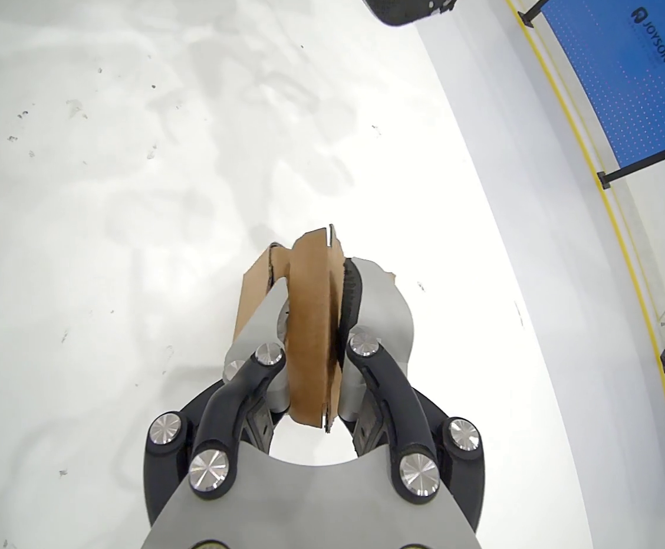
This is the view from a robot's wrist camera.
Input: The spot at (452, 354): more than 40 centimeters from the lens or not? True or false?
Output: false
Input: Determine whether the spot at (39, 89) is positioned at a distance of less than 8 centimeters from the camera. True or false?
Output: false
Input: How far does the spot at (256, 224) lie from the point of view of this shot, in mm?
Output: 231
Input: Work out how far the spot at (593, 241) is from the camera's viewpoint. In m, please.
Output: 1.751
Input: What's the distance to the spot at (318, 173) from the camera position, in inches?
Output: 10.5
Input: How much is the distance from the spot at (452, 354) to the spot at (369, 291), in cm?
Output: 22.2
